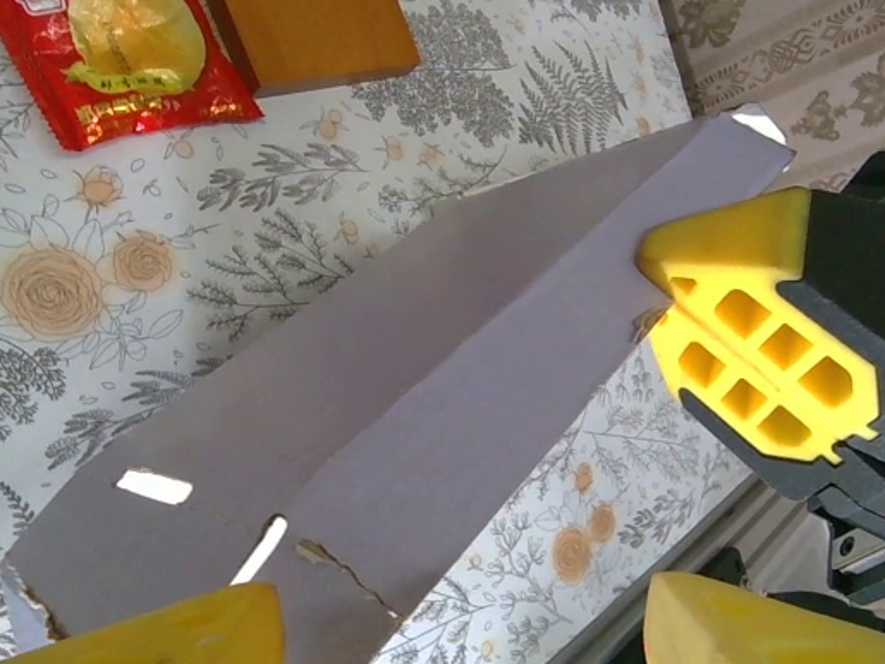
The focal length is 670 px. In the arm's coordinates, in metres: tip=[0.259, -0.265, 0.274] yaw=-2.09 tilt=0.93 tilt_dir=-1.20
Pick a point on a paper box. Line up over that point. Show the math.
Paper box: at (384, 420)
Going straight down, the gripper lands at: (411, 602)
Error right in the picture ≈ 0.004 m
Error up in the picture ≈ 0.030 m
Picture right, in the arm's axes = (cos(yaw), sin(yaw)) = (cos(-2.09), sin(-2.09)) = (-0.496, -0.868)
Picture up, in the arm's axes = (-sin(yaw), cos(yaw)) = (0.868, -0.496)
Move = error right × picture right + error up × picture up = 0.004 × (-0.496, -0.868) + 0.030 × (0.868, -0.496) = (0.024, -0.018) m
New position = tip + move = (0.259, -0.265) + (0.024, -0.018) = (0.283, -0.283) m
Length of the move = √(0.024² + (-0.018)²) = 0.030 m
Lined up before moving (within 0.02 m)? 0.030 ≥ 0.02, so no
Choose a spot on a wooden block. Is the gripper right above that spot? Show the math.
Wooden block: at (306, 19)
Going straight down, the gripper lands at: (411, 602)
Error right in the picture ≈ 0.080 m (measured parallel to the ground, though from here the point appears left of the landing spot)
Error up in the picture ≈ 0.288 m
Picture right, in the arm's axes = (cos(yaw), sin(yaw)) = (cos(-2.09), sin(-2.09)) = (-0.496, -0.868)
Picture up, in the arm's axes = (-sin(yaw), cos(yaw)) = (0.868, -0.496)
Move = error right × picture right + error up × picture up = 0.080 × (-0.496, -0.868) + 0.288 × (0.868, -0.496) = (0.210, -0.212) m
New position = tip + move = (0.259, -0.265) + (0.210, -0.212) = (0.469, -0.477) m
Length of the move = √(0.210² + (-0.212)²) = 0.298 m
Lined up (within 0.02 m)? 0.298 ≥ 0.02, so no
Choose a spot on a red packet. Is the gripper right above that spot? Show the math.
Red packet: at (115, 54)
Going straight down, the gripper lands at: (411, 602)
Error right in the picture ≈ -0.013 m
Error up in the picture ≈ 0.225 m
Picture right, in the arm's axes = (cos(yaw), sin(yaw)) = (cos(-2.09), sin(-2.09)) = (-0.496, -0.868)
Picture up, in the arm's axes = (-sin(yaw), cos(yaw)) = (0.868, -0.496)
Move = error right × picture right + error up × picture up = -0.013 × (-0.496, -0.868) + 0.225 × (0.868, -0.496) = (0.202, -0.100) m
New position = tip + move = (0.259, -0.265) + (0.202, -0.100) = (0.461, -0.365) m
Length of the move = √(0.202² + (-0.100)²) = 0.225 m
Lined up (within 0.02 m)? 0.225 ≥ 0.02, so no
